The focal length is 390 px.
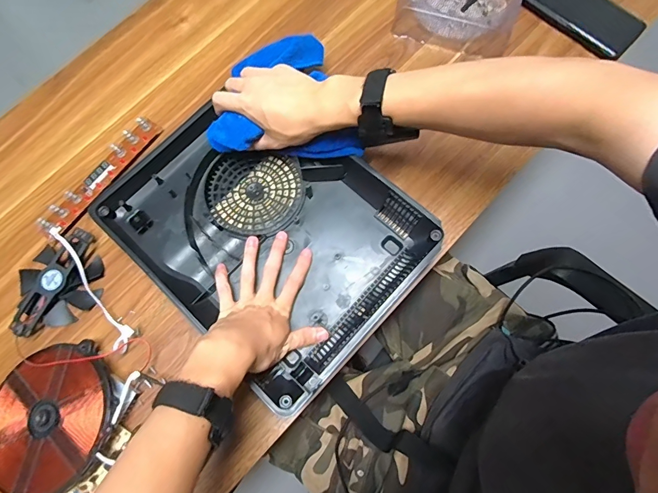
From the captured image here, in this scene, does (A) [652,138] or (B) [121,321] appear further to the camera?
(B) [121,321]

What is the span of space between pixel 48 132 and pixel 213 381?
48.7cm

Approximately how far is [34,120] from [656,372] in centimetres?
75.5

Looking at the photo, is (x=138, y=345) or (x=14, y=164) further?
(x=14, y=164)

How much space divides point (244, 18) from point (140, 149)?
0.250 meters

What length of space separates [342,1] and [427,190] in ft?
1.098

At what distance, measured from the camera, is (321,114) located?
41.1 centimetres

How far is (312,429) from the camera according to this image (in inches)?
24.20

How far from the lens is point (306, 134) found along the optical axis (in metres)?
0.435

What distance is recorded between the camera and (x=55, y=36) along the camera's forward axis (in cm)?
183.3

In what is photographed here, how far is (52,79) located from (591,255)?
83.2cm

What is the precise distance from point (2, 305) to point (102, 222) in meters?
0.196

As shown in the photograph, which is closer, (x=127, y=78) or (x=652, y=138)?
(x=652, y=138)

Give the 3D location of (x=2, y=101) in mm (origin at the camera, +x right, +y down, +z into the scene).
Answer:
(-1505, -671, 1818)

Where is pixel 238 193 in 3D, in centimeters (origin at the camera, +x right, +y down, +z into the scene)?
(-11.8, -6.9, 51.2)

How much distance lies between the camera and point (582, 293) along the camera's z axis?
554 mm

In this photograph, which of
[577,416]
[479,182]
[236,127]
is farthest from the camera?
[479,182]

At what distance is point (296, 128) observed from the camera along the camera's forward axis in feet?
1.415

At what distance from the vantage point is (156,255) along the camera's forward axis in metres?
0.474

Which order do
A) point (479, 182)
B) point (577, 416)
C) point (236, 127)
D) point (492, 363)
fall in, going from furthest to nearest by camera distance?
point (492, 363) > point (479, 182) > point (236, 127) > point (577, 416)

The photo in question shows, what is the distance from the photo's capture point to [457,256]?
0.722m

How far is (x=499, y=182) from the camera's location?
0.517 metres

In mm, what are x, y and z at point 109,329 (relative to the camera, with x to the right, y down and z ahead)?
(-273, 103, 489)
